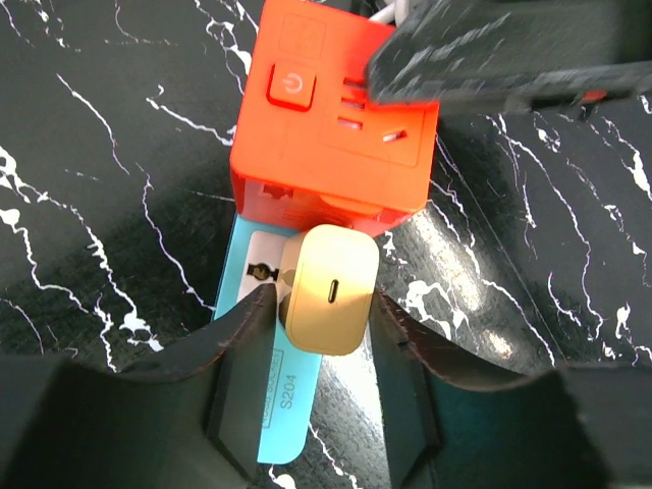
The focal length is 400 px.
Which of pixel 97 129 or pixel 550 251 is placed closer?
pixel 97 129

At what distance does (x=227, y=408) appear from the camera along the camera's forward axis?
0.079 metres

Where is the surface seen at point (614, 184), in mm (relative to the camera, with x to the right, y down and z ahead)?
(196, -43, 267)

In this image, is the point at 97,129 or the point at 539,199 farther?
the point at 539,199

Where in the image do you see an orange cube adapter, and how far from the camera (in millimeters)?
(330,112), 116 millimeters

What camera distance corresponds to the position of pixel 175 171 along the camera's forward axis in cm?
19.2

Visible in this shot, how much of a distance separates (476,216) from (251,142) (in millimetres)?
167

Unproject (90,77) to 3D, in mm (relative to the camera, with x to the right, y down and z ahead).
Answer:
(-111, -80, 184)

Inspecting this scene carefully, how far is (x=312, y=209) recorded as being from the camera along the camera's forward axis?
13.2 cm

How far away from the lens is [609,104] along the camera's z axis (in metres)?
0.271

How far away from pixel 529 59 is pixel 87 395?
0.118m

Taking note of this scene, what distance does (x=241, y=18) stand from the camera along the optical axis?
20.5 cm

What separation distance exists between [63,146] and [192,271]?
81 millimetres

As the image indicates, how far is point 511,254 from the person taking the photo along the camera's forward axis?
0.241 meters

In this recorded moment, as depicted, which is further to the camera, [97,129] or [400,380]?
[97,129]

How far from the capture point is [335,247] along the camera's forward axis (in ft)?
0.432

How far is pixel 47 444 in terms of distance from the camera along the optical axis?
3.3cm

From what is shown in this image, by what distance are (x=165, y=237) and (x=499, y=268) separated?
0.188 metres

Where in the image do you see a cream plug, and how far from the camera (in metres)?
(328, 288), 0.132 metres
